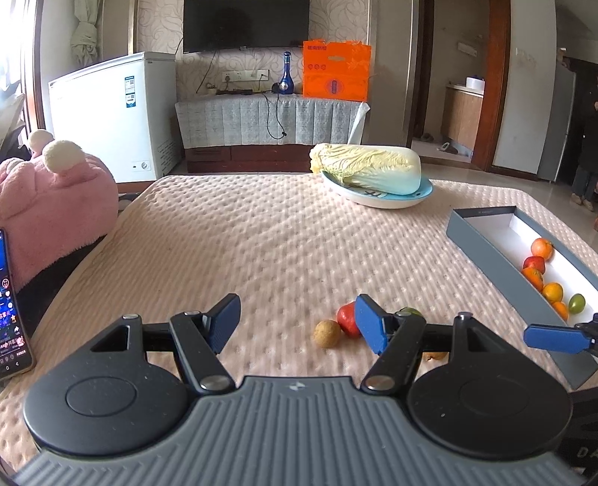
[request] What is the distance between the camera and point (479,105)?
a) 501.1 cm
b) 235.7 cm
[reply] b
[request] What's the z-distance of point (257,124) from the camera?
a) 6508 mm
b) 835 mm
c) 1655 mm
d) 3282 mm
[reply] c
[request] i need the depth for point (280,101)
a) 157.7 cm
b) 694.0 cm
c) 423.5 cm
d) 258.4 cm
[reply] a
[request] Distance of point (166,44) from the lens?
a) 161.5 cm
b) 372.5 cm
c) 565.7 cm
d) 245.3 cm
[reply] a
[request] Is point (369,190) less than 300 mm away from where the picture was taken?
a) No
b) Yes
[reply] a
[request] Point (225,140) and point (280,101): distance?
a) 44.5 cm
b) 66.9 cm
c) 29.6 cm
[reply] a
